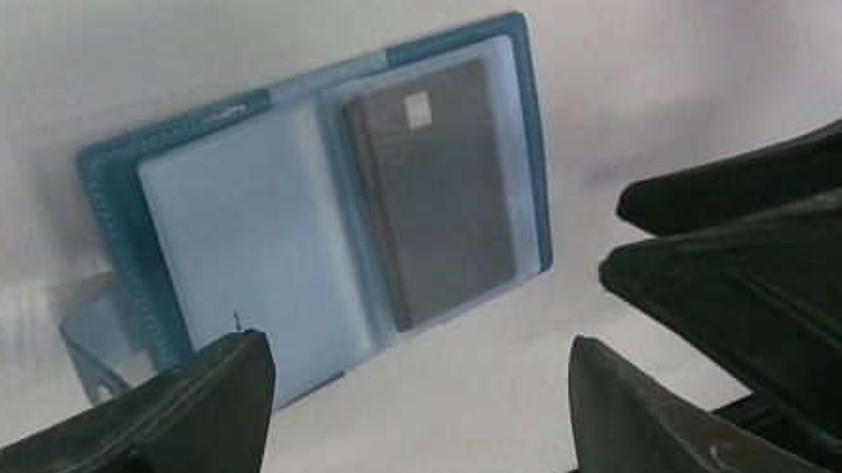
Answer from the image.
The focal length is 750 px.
**Question:** left or right: the holder seen at (320, 227) position relative to gripper in the image?
**Answer:** left

**Question:** In the direction the gripper is pointing, would moving 8.5 inches leave the fingertips short of the grey credit card?
**Answer:** no

